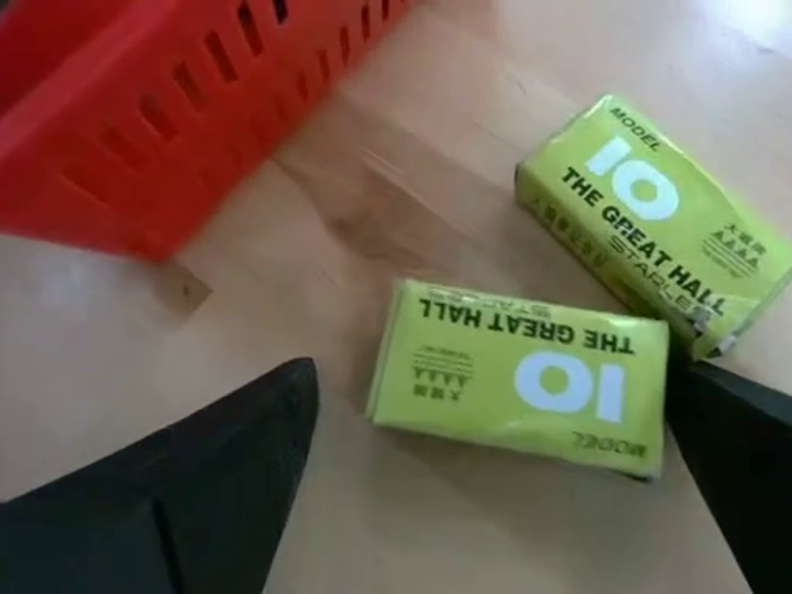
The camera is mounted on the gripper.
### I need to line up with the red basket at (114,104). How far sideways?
Left by 5.7 centimeters.

